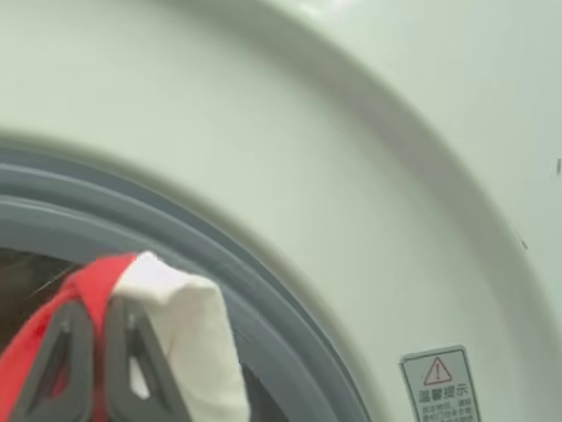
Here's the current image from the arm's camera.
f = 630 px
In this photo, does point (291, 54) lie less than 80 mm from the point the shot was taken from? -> No
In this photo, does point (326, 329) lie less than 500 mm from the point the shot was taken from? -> Yes
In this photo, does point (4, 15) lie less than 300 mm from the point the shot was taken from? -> Yes
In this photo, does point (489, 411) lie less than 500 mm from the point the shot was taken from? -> Yes
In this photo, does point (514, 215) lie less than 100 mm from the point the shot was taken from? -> No
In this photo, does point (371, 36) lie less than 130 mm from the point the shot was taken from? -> No
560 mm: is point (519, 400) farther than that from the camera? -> No
